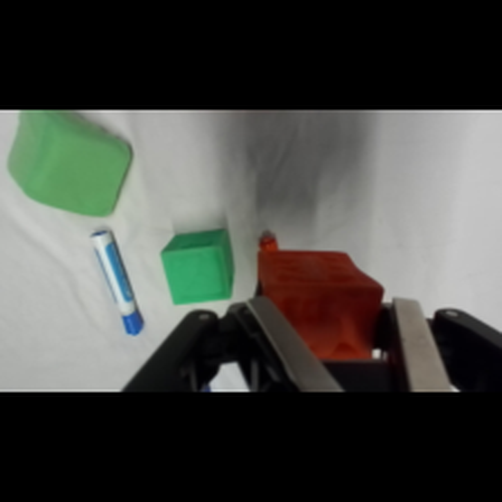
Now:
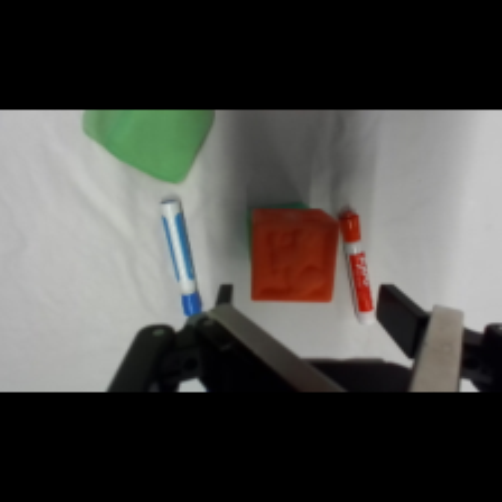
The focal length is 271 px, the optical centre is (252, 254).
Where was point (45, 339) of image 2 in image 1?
[4, 357]
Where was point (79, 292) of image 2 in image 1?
[29, 315]
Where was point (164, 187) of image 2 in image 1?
[95, 219]
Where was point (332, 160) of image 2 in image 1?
[248, 190]
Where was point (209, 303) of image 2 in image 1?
[151, 320]
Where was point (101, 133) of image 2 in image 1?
[20, 181]
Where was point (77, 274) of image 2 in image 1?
[25, 299]
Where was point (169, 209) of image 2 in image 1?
[99, 241]
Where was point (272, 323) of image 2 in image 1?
hidden
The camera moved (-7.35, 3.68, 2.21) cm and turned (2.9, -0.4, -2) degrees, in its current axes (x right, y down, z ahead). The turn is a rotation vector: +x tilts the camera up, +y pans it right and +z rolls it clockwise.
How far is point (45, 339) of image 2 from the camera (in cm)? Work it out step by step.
Match in image 1: (4, 357)
Lens distortion: small
Without the rotation = (4, 357) rotated by (-2.9, 0.4, 2) degrees = (-1, 363)
Parallax in x = -1 − 45 = -46 px
Pixels from centre = -1 − 252 = -253 px
Depth = (focal length × move right − pixels from centre × move ahead) / parallax = (271 × (-7.35) − (-253) × 2.21) / (-46) = (-1991.85 − (-559.13)) / (-46) = -1432.72 / (-46) = 31.1 cm
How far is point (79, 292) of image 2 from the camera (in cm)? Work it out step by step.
Match in image 1: (29, 315)
Lens distortion: small
Without the rotation = (29, 315) rotated by (-2.9, 0.4, 2) degrees = (27, 321)
Parallax in x = 27 − 79 = -52 px
Pixels from centre = 27 − 252 = -225 px
Depth = (focal length × move right − pixels from centre × move ahead) / parallax = (271 × (-7.35) − (-225) × 2.21) / (-52) = (-1991.85 − (-497.25)) / (-52) = -1494.6 / (-52) = 28.7 cm
